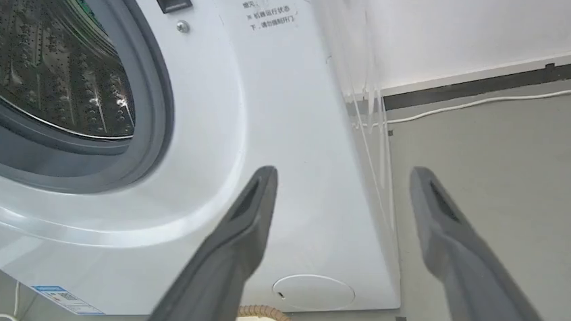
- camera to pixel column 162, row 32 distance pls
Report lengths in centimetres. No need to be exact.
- 26cm
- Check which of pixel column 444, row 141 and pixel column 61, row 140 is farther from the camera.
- pixel column 444, row 141
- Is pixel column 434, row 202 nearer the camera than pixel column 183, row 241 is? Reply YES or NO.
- YES
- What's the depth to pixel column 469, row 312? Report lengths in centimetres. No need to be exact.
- 6cm
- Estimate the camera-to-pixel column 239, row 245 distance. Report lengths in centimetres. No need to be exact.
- 9cm
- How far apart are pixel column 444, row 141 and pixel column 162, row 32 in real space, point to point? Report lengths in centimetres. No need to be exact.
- 63cm
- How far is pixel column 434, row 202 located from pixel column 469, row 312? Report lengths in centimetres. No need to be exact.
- 3cm
